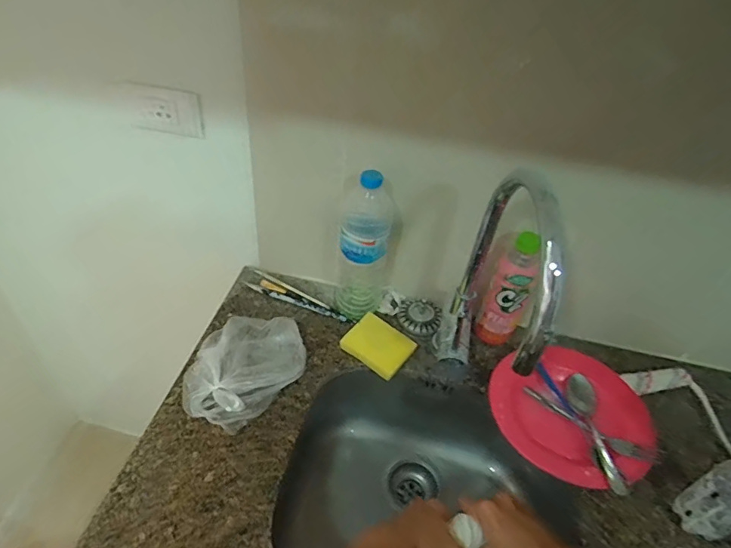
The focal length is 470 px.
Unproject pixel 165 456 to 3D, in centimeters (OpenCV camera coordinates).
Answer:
(-26.6, 24.2, 60.9)

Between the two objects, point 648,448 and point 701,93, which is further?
point 648,448

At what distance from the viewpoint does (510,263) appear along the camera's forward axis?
70.9cm

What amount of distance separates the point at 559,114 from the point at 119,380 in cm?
135.2

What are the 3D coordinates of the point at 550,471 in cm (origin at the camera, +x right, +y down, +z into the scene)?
(23.3, 25.2, 62.2)

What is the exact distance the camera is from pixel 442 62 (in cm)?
57.6

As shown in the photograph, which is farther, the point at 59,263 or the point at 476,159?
the point at 59,263

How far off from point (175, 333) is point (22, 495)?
0.636 meters

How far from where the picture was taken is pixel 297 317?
80.5cm

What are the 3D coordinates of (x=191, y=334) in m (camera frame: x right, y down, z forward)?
(-0.475, 0.165, 1.253)

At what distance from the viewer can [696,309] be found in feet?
2.734

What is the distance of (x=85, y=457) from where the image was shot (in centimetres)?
139.9

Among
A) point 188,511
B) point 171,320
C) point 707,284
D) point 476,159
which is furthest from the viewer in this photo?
point 171,320

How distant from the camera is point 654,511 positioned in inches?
24.81

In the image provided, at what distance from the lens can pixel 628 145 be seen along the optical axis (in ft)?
1.868

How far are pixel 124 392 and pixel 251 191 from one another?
97.7 centimetres

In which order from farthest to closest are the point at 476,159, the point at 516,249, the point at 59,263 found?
the point at 59,263 → the point at 516,249 → the point at 476,159

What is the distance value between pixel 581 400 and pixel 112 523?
64.6cm

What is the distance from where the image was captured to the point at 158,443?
62.0cm

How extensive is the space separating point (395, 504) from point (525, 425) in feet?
0.946

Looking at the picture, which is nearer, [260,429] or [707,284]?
[260,429]

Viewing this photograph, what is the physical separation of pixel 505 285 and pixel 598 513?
1.023 ft

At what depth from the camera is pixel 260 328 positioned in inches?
30.06
